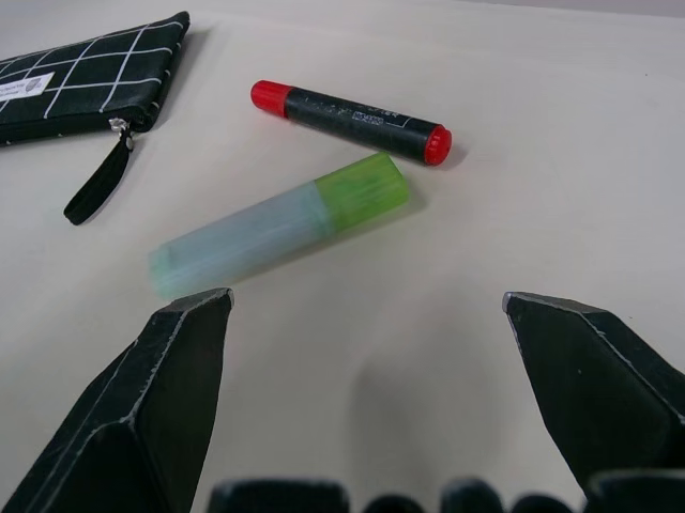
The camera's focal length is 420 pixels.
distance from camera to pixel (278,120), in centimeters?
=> Its depth is about 23.9 cm.
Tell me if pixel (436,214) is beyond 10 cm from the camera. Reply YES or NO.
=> YES
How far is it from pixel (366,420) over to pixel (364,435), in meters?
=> Roughly 0.005 m.
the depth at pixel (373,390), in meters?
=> I'd estimate 0.138 m.
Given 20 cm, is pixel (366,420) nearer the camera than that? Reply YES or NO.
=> YES
